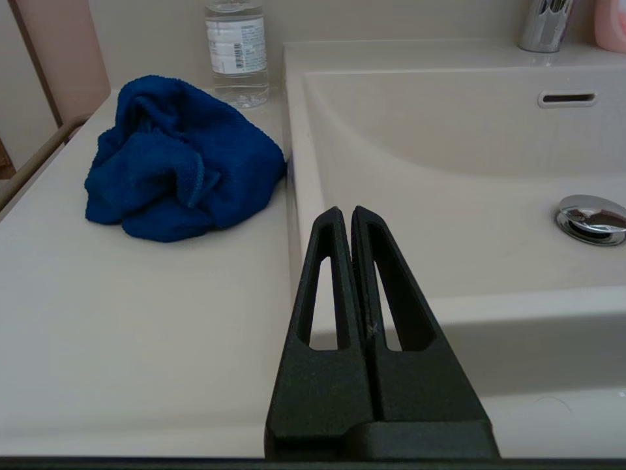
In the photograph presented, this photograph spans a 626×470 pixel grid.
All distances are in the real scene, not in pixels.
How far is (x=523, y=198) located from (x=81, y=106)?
59.1 cm

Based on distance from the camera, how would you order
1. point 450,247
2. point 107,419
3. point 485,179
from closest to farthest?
1. point 107,419
2. point 450,247
3. point 485,179

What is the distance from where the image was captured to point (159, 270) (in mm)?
282

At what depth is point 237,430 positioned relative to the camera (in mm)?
195

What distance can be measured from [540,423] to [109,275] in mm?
263

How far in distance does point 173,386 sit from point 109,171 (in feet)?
0.535

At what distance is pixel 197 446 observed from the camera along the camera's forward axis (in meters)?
0.189

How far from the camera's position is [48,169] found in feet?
1.273

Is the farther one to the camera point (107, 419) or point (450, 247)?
point (450, 247)

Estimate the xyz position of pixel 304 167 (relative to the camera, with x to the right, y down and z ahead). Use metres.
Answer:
(-0.005, -0.042, 0.263)

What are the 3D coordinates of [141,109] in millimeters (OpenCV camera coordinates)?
(-122, -90, 302)

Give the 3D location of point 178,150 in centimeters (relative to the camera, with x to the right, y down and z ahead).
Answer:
(-8.6, -5.4, 27.2)

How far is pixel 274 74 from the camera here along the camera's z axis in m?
0.537

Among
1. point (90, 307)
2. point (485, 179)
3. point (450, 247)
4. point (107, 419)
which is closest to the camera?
point (107, 419)

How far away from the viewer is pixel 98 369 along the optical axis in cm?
22.2

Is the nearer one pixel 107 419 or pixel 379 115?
pixel 107 419

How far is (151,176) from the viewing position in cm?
27.3

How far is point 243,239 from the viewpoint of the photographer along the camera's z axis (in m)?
0.306

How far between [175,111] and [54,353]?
0.181 meters

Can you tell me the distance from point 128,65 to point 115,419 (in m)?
0.475

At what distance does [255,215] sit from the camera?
1.078 feet

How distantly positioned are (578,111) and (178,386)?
504 millimetres

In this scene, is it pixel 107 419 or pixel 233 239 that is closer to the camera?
pixel 107 419
